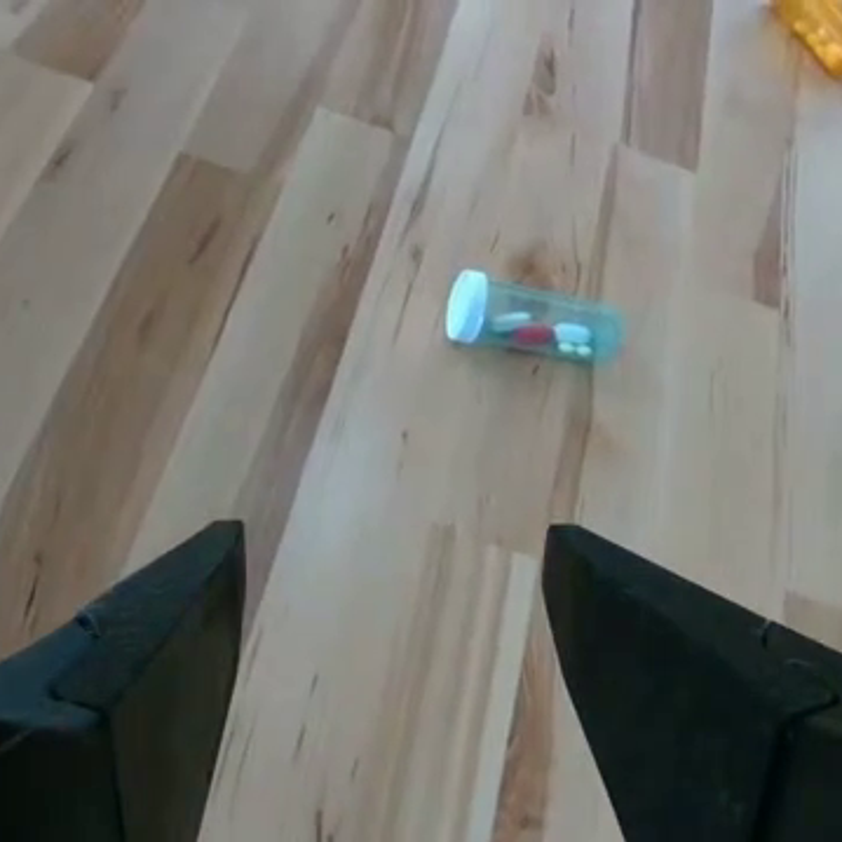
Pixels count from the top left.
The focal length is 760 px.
- Suppose the white cap near (467, 292) is moved to where the yellow bottle near (817, 34) now sits. Which way does it go in the image, left or right?
= right
- A person stands in front of the camera, facing it. Which of their hands, left or right, is farther from the yellow bottle near (817, 34)?
= right
